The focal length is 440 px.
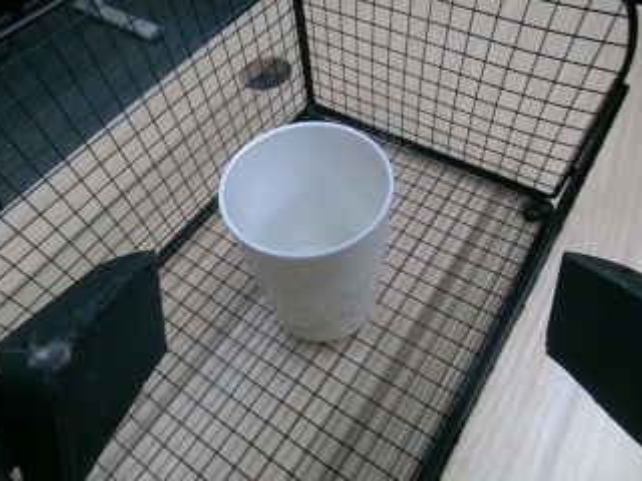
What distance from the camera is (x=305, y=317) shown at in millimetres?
213

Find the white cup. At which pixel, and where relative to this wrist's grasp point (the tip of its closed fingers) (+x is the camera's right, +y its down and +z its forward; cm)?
(307, 227), offset (-1.6, -1.5, 14.6)

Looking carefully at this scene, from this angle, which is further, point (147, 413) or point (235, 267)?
point (235, 267)

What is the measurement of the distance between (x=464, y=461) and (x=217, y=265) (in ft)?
0.602

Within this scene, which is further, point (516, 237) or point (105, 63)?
point (105, 63)

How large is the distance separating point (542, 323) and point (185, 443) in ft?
0.688

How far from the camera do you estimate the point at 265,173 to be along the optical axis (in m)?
0.212

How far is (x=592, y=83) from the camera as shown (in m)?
0.362

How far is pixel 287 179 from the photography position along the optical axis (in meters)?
0.224

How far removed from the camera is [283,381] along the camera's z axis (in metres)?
0.242

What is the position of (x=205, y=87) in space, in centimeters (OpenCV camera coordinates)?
(-10.7, -14.2, 40.0)

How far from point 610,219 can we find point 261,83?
0.985 ft

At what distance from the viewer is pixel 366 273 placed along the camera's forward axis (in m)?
0.191

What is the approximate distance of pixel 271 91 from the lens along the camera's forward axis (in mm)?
391

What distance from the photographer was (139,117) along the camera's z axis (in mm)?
381

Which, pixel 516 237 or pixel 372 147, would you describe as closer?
pixel 372 147

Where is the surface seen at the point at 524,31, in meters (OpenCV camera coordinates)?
(0.191, -0.197, 0.409)

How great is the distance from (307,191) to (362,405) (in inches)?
4.67
